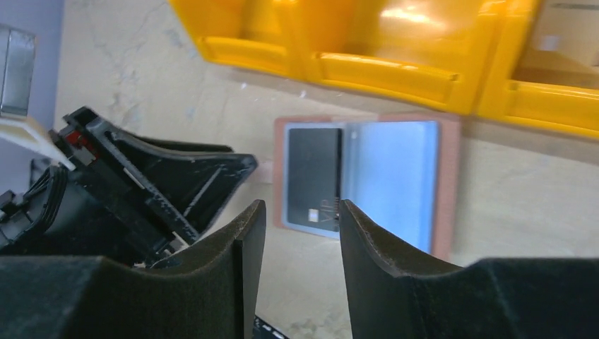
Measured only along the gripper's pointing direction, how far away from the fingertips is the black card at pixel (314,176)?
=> About 0.082 meters, forward only.
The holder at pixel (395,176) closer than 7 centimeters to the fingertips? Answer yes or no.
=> No
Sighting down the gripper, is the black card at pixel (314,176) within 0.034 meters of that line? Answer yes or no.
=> No
